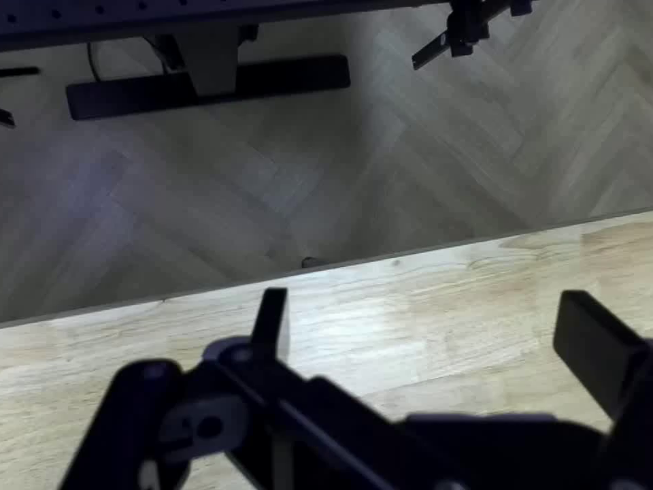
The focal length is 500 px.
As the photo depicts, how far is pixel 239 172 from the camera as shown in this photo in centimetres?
117.0

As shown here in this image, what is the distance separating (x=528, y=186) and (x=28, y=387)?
1196mm

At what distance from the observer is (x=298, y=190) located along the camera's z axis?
1.197 m

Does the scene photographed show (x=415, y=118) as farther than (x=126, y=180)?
Yes

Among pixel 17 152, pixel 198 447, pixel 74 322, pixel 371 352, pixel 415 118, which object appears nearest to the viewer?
pixel 198 447

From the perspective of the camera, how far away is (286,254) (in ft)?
3.958

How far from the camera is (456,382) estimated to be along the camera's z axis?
54.2cm

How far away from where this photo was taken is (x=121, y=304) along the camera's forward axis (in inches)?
18.83

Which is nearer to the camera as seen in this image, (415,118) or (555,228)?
(555,228)

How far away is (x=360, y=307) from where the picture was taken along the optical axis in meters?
0.512

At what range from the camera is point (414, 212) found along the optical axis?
1253 mm

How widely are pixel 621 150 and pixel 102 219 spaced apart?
1331 mm

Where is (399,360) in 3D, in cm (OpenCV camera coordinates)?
(7.7, 12.2, 52.6)

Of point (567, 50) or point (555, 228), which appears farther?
point (567, 50)

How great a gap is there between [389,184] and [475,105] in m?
0.298

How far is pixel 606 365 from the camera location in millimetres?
131

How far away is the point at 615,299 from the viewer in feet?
1.870

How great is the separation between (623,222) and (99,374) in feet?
1.889

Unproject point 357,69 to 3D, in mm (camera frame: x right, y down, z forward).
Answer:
(74, -419, 1191)

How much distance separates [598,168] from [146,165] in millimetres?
1155

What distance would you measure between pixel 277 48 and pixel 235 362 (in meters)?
1.146

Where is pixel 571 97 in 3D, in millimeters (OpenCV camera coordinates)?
(639, -384, 1297)

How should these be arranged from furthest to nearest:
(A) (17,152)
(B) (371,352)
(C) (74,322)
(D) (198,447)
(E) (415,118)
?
(E) (415,118)
(A) (17,152)
(B) (371,352)
(C) (74,322)
(D) (198,447)
